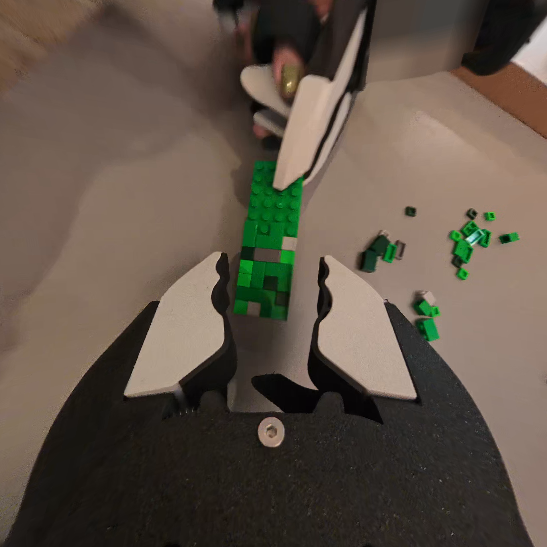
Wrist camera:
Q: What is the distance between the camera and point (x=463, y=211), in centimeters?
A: Around 21.5 cm
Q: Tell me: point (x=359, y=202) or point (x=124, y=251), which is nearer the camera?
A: Point (x=124, y=251)
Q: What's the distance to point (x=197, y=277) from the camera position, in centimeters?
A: Around 10.4 cm
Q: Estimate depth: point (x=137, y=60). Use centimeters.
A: Around 18.5 cm
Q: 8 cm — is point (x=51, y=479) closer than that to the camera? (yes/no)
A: Yes
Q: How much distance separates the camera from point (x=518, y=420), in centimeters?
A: Around 19.0 cm
